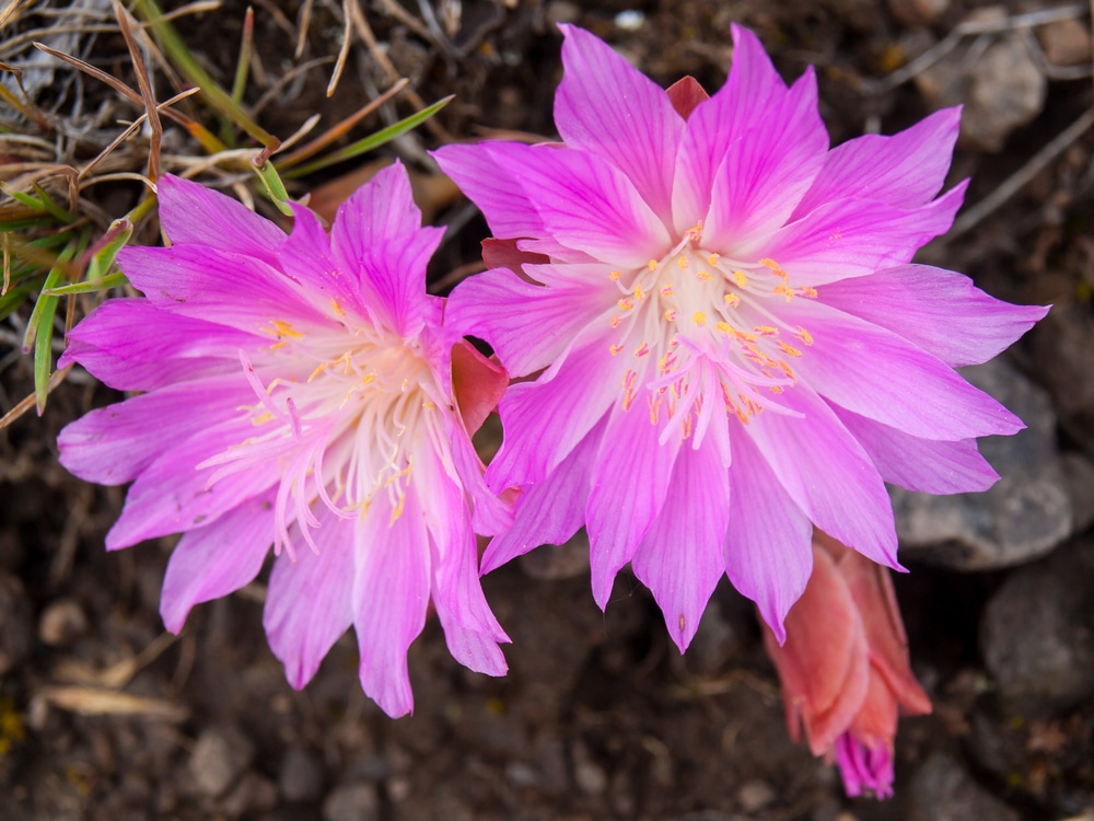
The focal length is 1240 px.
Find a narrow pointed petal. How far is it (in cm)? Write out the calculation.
Location: (892, 381)
Opposite edges: (784, 315), (1014, 431)
Size in pixels = √((1014 - 784)² + (431 - 315)²) = 258 px
True size ≈ 2.0 cm
Depth = focal length × true size / size in pixels = 1240 × 2.0 / 258 = 9.6 cm
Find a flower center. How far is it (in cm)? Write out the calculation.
Location: (707, 334)
Opposite edges: (619, 334), (807, 332)
Size in pixels = √((807 - 619)² + (334 - 332)²) = 188 px
True size ≈ 1.5 cm
Depth = focal length × true size / size in pixels = 1240 × 1.5 / 188 = 9.9 cm
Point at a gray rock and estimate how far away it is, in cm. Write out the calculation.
Location: (1002, 506)
Opposite edges: (952, 567), (1048, 399)
Size in pixels = √((1048 - 952)² + (567 - 399)²) = 193 px
True size ≈ 2.0 cm
Depth = focal length × true size / size in pixels = 1240 × 2.0 / 193 = 12.8 cm
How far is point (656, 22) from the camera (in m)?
0.129
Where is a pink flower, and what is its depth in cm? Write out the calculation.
Location: (721, 328)
Opposite edges: (563, 26), (892, 565)
Size in pixels = √((892 - 563)² + (565 - 26)²) = 631 px
True size ≈ 5.0 cm
Depth = focal length × true size / size in pixels = 1240 × 5.0 / 631 = 9.8 cm
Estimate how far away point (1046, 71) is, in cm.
13.4
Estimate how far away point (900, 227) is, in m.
0.092
